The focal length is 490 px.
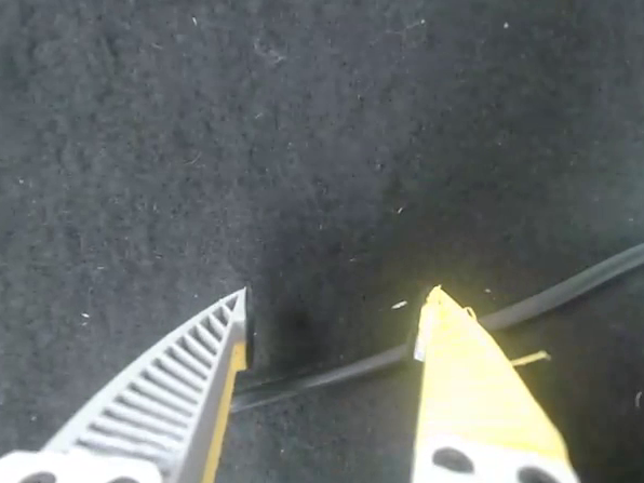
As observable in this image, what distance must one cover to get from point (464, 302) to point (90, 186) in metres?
0.10

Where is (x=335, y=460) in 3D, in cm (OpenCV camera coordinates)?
(0.4, 5.8, 13.2)

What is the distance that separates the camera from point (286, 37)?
0.13 m

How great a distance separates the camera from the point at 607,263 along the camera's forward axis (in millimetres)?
132

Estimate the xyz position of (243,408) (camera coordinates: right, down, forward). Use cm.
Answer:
(-2.1, 4.5, 13.2)

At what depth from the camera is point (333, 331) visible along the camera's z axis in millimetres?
132

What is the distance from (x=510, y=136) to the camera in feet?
0.43

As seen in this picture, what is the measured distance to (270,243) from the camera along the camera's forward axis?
5.17 inches

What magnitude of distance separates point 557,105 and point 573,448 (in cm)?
9.0

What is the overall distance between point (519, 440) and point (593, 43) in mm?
105

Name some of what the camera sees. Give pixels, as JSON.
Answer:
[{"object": "black cord", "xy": [324, 375]}]

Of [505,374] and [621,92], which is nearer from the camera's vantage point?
[505,374]

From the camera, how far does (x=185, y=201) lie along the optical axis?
5.14 inches

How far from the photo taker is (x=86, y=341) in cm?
13.1

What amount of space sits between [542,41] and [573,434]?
10.3cm

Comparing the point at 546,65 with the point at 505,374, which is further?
the point at 546,65

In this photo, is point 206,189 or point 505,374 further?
point 206,189

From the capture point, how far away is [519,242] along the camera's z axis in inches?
5.20
